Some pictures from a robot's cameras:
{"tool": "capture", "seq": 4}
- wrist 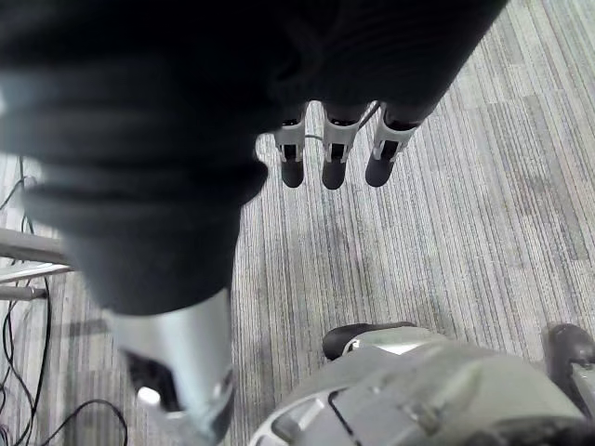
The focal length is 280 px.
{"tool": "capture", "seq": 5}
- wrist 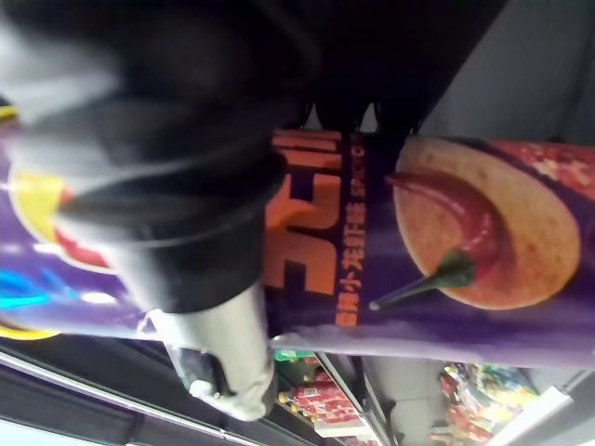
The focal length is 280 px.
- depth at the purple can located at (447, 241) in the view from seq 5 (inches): 3
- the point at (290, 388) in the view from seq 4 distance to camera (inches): 23
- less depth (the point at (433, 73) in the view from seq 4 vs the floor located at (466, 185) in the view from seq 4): point at (433, 73) in the view from seq 4
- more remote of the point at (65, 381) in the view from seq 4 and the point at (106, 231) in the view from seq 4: point at (65, 381) in the view from seq 4
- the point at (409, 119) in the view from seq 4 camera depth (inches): 4
